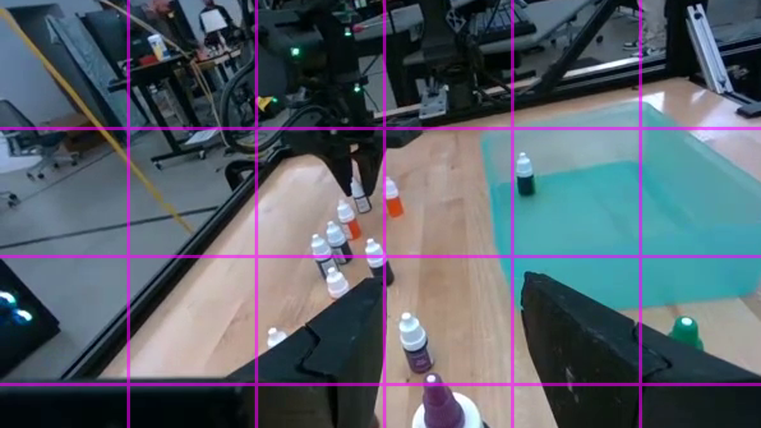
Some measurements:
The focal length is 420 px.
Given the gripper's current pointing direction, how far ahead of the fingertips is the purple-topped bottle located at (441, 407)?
1.7 cm
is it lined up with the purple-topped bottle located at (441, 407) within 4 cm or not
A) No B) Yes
A)
